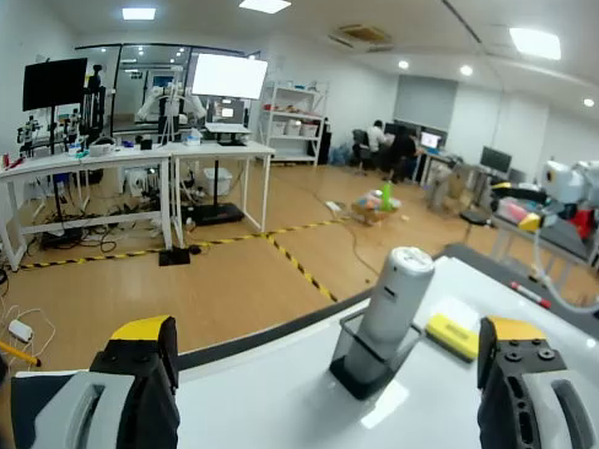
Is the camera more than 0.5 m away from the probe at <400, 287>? No
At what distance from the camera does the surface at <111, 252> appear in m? Measured from the camera, the surface at <111, 252> is 1.62 m away.
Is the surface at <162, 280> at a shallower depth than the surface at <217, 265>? Yes
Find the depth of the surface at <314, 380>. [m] The distance from the camera to the surface at <314, 380> is 0.30 m.
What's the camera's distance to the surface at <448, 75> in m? Along the camera's viewing axis, the surface at <448, 75> is 3.95 m out.
